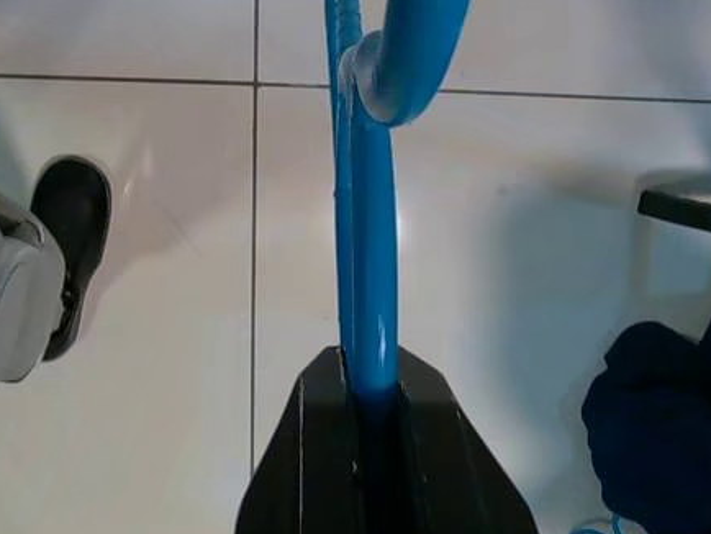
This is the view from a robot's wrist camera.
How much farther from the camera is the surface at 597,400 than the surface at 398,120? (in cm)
Approx. 70.6 cm.
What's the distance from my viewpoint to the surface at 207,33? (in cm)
Approx. 57.5 cm.
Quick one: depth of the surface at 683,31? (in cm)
Approx. 67.1 cm.
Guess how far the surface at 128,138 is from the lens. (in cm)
Approx. 59.1 cm.
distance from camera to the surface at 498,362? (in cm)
Approx. 75.1 cm.
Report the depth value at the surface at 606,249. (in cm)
Approx. 73.3 cm.
